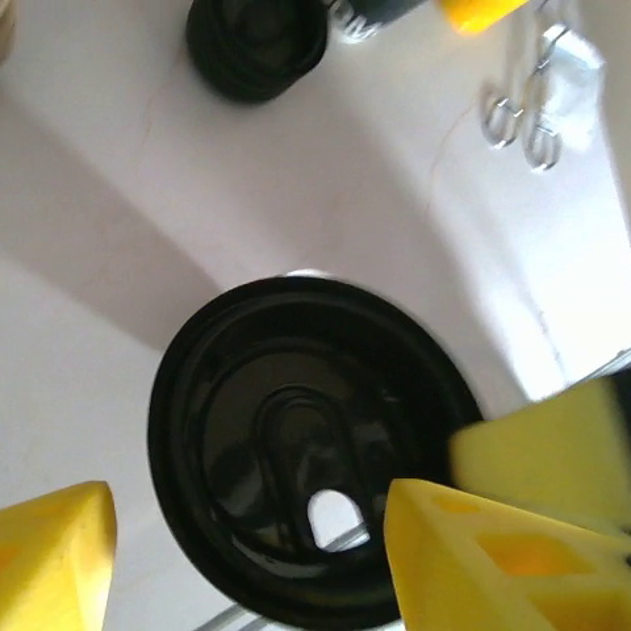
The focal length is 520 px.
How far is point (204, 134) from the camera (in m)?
0.385
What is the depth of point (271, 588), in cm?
11.4
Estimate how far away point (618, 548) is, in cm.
6.5
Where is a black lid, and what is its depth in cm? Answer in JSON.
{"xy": [317, 364], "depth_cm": 15.7}
